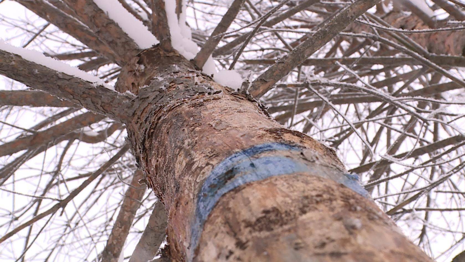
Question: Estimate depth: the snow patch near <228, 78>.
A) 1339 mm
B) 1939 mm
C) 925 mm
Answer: A) 1339 mm

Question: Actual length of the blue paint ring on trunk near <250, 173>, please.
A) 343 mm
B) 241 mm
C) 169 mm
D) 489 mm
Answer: B) 241 mm

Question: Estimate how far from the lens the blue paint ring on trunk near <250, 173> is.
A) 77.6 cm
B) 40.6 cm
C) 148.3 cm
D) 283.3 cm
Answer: A) 77.6 cm

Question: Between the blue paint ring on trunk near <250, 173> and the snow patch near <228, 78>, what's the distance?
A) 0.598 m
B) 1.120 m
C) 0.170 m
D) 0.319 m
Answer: A) 0.598 m

